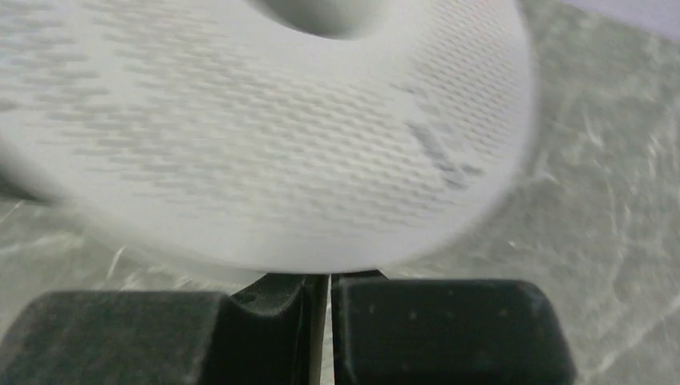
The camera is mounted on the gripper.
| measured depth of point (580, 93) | 36 cm |
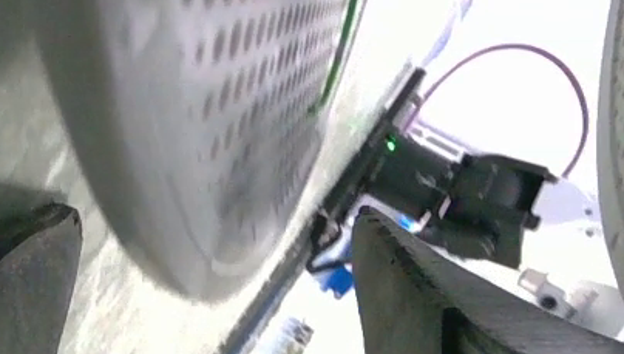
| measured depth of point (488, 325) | 9 cm |
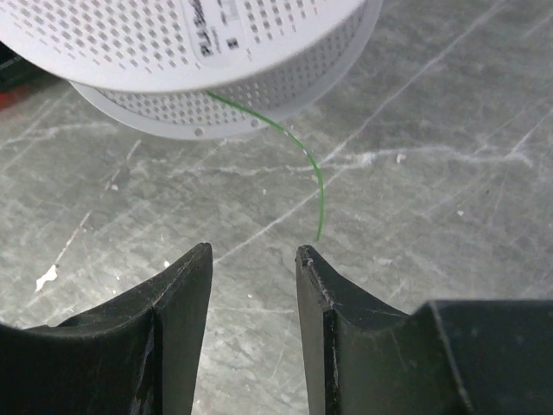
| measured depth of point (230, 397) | 37 cm |
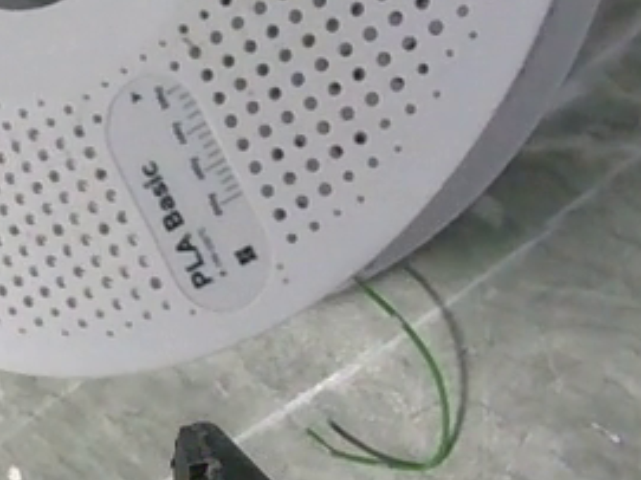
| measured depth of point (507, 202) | 24 cm |
